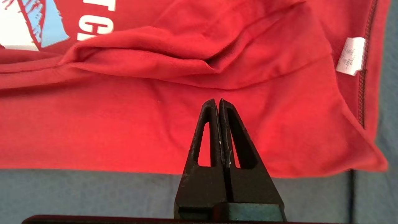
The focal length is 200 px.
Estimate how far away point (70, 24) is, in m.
0.150
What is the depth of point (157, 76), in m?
0.144
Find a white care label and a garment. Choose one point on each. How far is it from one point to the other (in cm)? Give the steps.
White care label: pixel (349, 56), depth: about 15.5 cm
Garment: pixel (155, 130), depth: about 15.3 cm
Difference across the image: about 16.2 cm
Depth difference = 15.5 - 15.3 = 0.2 cm
Distance = sqrt(difference across the image^2 + depth difference^2) = sqrt(16.2^2 + 0.2^2) = 16.2 cm
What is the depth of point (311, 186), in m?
0.174
